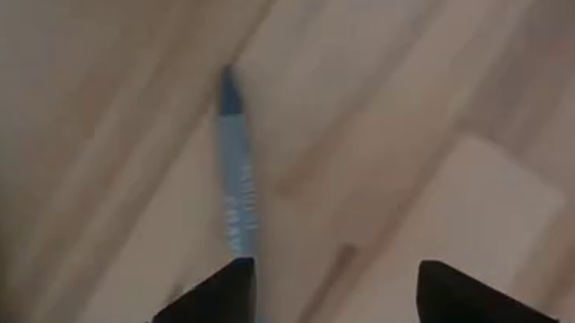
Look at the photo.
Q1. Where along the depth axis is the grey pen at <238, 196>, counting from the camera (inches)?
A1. approx. 6.2 in

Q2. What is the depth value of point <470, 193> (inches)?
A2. approx. 6.4 in

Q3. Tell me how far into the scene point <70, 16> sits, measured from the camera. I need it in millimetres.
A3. approx. 155 mm

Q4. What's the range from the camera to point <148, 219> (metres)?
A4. approx. 0.158 m

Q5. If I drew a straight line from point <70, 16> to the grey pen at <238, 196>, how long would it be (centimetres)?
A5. approx. 7.3 cm

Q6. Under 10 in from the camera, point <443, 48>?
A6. yes

